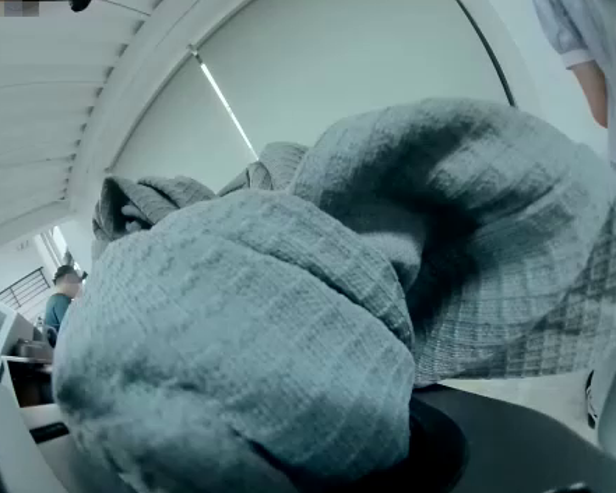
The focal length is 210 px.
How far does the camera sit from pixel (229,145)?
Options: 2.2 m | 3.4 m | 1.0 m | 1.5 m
1.5 m

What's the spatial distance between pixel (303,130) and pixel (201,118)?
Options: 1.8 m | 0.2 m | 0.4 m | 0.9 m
0.9 m

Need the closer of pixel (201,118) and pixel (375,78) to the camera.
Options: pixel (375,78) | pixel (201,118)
pixel (375,78)

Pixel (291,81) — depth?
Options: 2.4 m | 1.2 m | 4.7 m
1.2 m

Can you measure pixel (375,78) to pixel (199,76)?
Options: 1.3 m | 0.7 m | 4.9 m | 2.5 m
1.3 m

